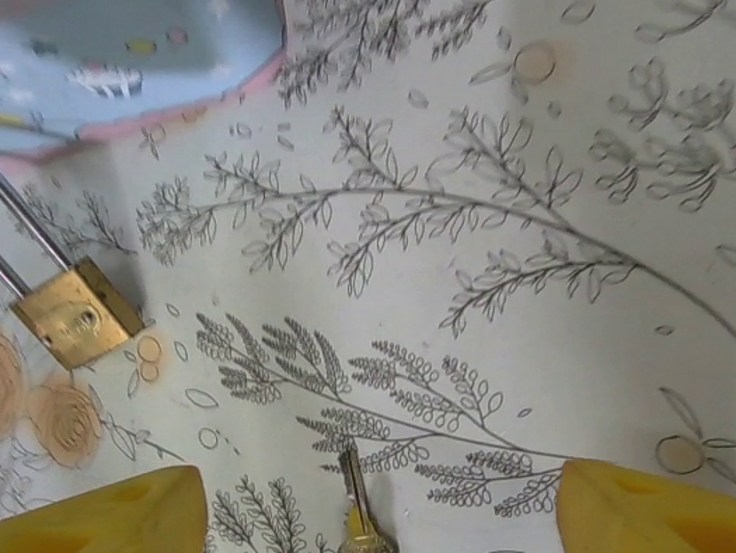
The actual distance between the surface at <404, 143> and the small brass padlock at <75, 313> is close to 10.0 centimetres.
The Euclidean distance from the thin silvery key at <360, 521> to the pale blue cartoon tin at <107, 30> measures 12.5 centimetres.
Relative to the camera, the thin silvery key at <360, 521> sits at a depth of 13.5 centimetres.
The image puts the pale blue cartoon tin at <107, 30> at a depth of 11.3 centimetres.
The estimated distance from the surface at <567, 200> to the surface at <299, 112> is 7.2 centimetres.
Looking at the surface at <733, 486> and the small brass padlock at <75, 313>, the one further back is the small brass padlock at <75, 313>.
